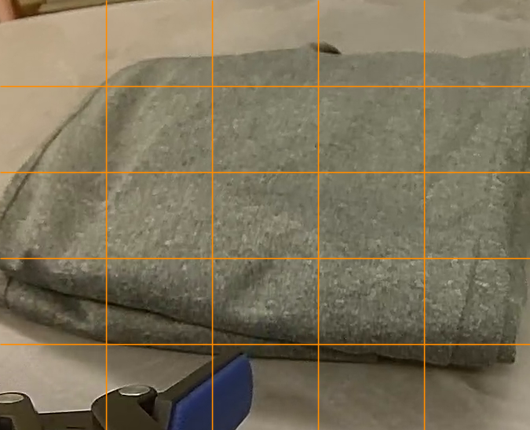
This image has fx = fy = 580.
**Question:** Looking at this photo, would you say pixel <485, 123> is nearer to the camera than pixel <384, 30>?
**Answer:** Yes

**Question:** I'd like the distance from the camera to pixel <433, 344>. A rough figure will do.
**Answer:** 204 mm from the camera.

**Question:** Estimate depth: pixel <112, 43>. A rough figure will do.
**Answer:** The camera is 624 mm from pixel <112, 43>.

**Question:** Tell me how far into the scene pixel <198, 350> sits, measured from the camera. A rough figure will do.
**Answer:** Its depth is about 259 mm.

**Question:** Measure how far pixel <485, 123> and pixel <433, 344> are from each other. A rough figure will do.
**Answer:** Just about 116 mm.

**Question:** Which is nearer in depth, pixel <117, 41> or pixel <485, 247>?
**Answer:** Pixel <485, 247>, I think.

